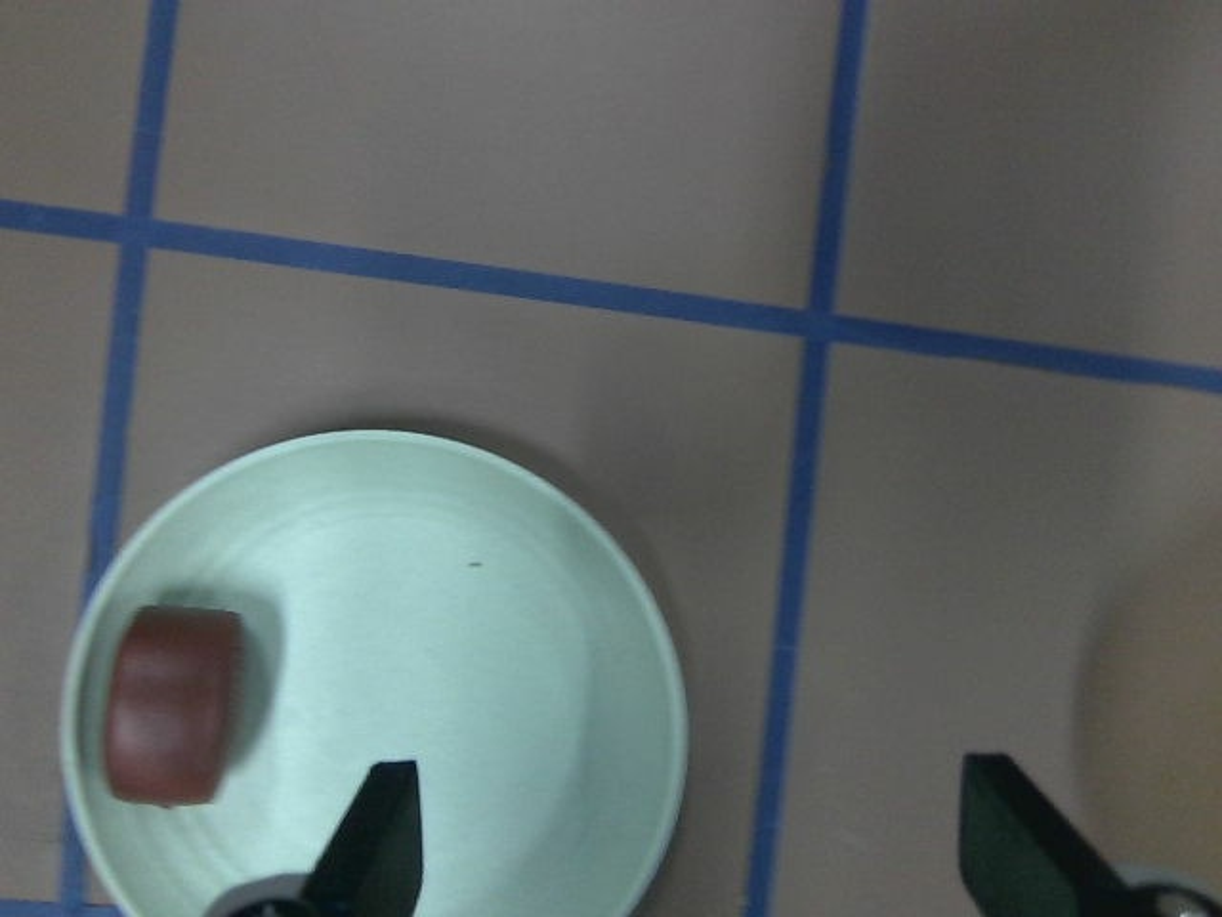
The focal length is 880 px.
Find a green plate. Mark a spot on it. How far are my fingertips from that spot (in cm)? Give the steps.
Where the fingertips would meet: at (684, 779), depth ≈ 16.0 cm
Green plate: at (440, 610), depth ≈ 31.1 cm
Ahead = object depth - fingertip depth = 31.1 - 16.0 = 15.1 cm
Right of the fingertips ≈ -7.5 cm
Down from the fingertips ≈ -0.4 cm
Straight-line distance = √(ahead² + right² + down²) = √(15.1² + (-7.5)² + (-0.4)²) = 16.9 cm
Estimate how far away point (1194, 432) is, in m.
0.331
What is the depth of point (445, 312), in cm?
31.3
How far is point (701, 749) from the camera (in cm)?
32.1
